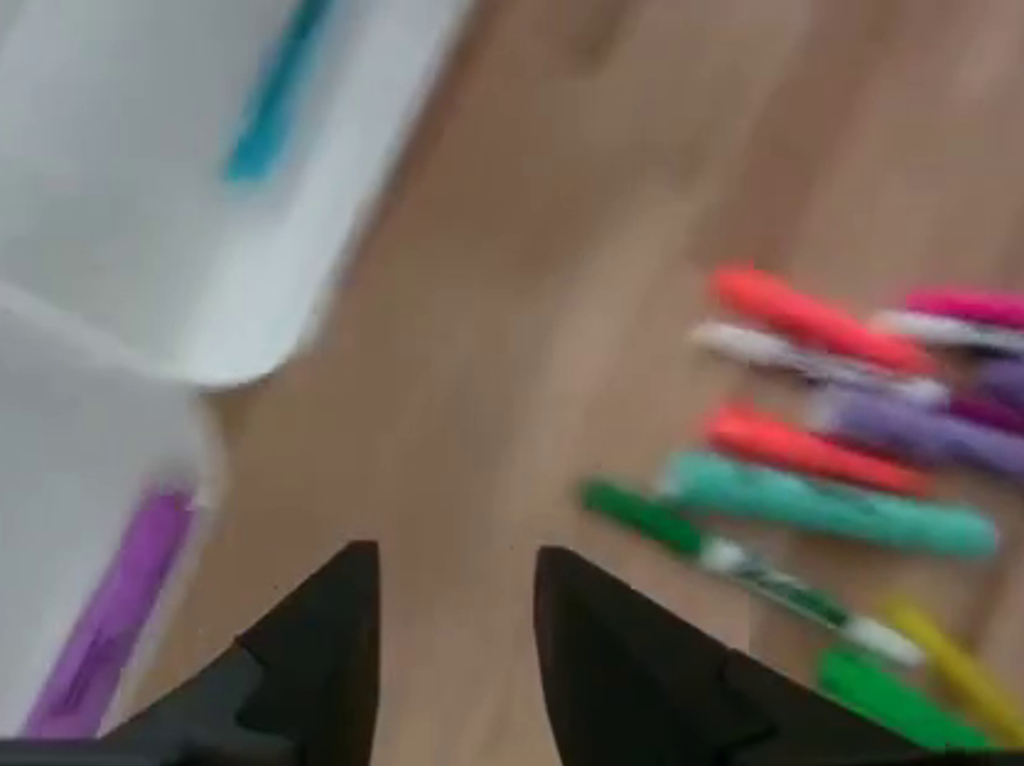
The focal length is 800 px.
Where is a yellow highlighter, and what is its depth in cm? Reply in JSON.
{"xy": [981, 696], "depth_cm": 28.0}
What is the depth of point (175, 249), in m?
0.252
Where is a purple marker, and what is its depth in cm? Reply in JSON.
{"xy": [872, 421], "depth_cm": 27.0}
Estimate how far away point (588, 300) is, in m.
0.273
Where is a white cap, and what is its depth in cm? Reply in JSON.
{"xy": [868, 634], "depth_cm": 27.7}
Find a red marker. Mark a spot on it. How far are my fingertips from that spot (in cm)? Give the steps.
Where the fingertips would meet: pixel (474, 589), depth ~ 11.0 cm
Red marker: pixel (752, 290), depth ~ 27.5 cm
Forward = object depth - fingertip depth = 27.5 - 11.0 = 16.5 cm
Right of the fingertips ~ 11.2 cm
Down from the fingertips ~ -7.4 cm
Straight-line distance = sqrt(forward**2 + right**2 + down**2) = sqrt(16.5**2 + 11.2**2 + (-7.4)**2) = 21.3 cm
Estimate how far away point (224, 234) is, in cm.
25.4
